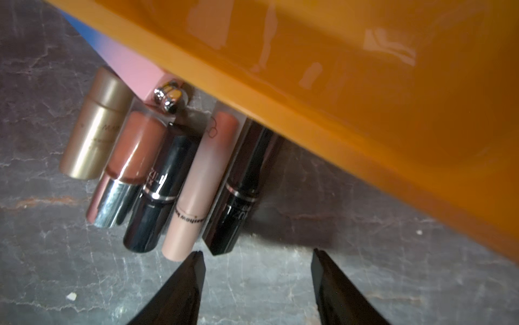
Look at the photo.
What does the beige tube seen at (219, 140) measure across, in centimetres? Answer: 2 centimetres.
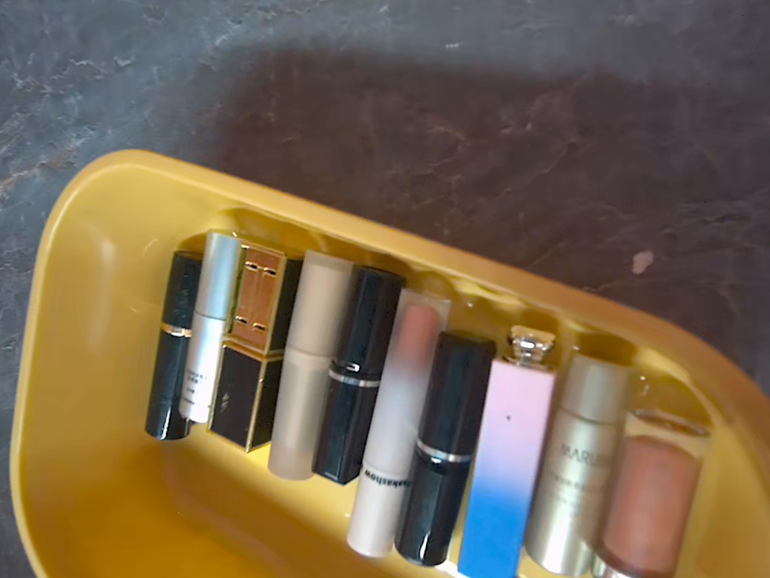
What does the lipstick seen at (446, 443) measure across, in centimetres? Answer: 2 centimetres.
